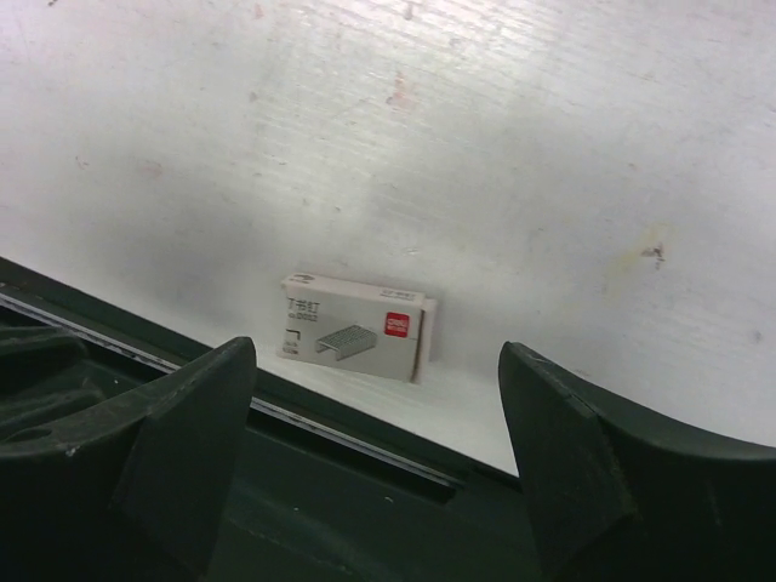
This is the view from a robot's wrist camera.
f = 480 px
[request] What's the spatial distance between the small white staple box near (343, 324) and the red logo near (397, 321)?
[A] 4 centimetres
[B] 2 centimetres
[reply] [B] 2 centimetres
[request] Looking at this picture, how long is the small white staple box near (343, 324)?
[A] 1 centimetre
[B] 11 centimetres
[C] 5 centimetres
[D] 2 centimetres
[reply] [C] 5 centimetres
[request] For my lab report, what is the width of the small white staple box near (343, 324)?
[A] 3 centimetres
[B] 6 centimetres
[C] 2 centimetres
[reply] [A] 3 centimetres
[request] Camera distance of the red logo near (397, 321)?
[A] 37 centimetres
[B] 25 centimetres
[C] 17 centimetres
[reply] [C] 17 centimetres
